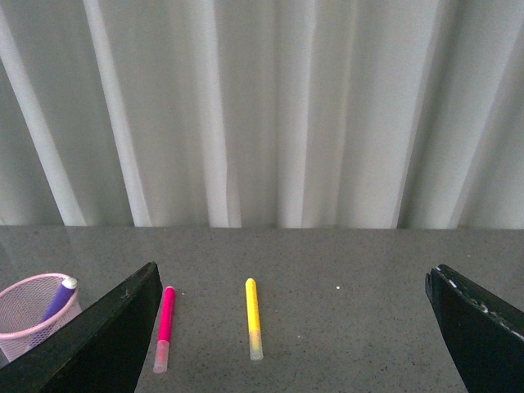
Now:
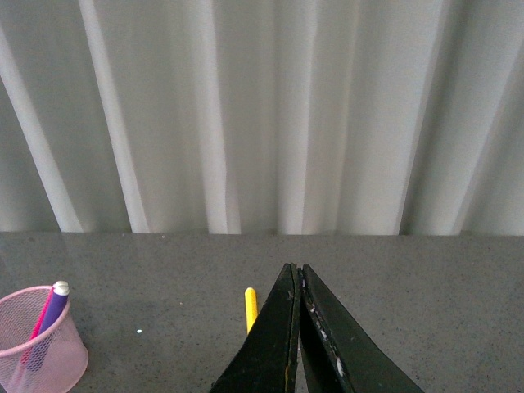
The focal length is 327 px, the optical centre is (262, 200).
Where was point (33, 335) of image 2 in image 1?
[42, 319]
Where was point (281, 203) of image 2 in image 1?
[281, 197]
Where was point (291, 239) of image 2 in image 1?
[291, 232]
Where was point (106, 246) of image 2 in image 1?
[109, 240]
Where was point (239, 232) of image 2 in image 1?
[239, 225]
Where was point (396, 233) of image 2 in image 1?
[394, 227]
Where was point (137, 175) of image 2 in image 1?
[139, 169]
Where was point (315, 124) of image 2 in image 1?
[314, 118]
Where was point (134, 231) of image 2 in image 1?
[137, 225]
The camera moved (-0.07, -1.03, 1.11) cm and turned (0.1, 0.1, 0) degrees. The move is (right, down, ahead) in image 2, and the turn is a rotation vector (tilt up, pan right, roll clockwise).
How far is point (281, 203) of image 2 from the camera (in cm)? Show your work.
Same point in image 1: (281, 197)
Lens distortion: small
With the camera's turn undone = (281, 197) rotated by (-0.1, -0.1, 0) degrees = (280, 198)
Disparity in y = 198 - 203 = -5 px, too small to triangulate
Estimated depth ≈ 63.4 cm
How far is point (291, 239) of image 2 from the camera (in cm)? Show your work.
Same point in image 1: (291, 232)
Lens distortion: small
With the camera's turn undone = (291, 232) rotated by (-0.1, -0.1, 0) degrees = (290, 233)
Disparity in y = 233 - 239 = -6 px, too small to triangulate
Estimated depth ≈ 62.5 cm
